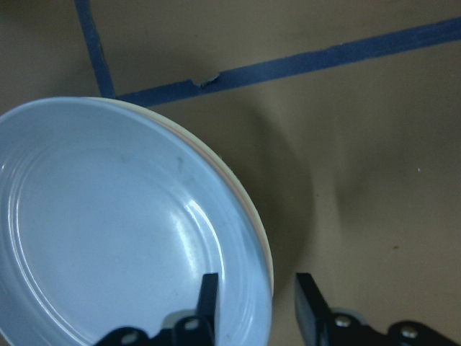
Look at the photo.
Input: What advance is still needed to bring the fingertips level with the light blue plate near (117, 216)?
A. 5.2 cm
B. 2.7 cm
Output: A
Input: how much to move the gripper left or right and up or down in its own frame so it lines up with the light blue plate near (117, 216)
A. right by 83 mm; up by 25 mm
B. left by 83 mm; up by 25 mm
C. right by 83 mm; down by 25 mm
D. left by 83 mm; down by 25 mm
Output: B
